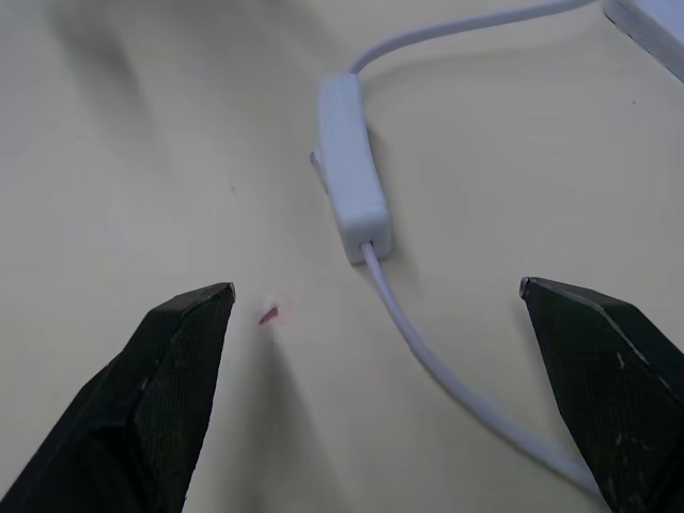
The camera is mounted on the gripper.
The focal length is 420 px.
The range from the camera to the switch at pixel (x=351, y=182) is 12 cm.
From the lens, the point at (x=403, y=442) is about 10 cm away.
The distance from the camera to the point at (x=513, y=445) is 10 cm.
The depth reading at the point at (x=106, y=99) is 17 cm.
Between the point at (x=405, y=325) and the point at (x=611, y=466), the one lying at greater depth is the point at (x=405, y=325).
